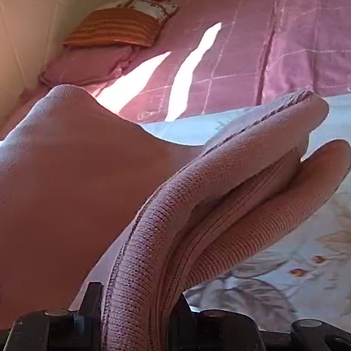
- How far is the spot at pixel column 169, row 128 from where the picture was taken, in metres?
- 0.499 m
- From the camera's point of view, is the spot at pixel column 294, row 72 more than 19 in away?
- Yes
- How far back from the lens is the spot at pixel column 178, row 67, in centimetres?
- 136.3 cm
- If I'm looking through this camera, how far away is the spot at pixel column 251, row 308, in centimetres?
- 28.2 cm
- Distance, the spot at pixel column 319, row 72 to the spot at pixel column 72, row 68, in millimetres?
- 1004 mm
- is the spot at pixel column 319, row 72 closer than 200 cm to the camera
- Yes
